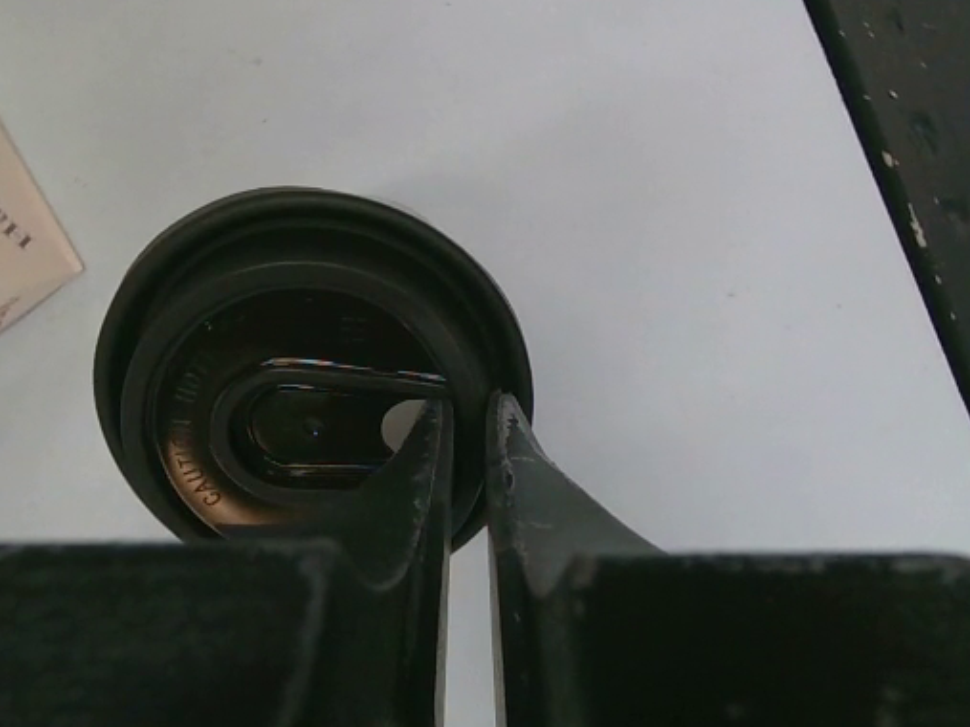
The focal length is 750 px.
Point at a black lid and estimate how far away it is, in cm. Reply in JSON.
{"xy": [305, 345], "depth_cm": 14.6}
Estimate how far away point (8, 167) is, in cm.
31.8
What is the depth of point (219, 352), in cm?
14.6
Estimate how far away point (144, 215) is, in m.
0.32
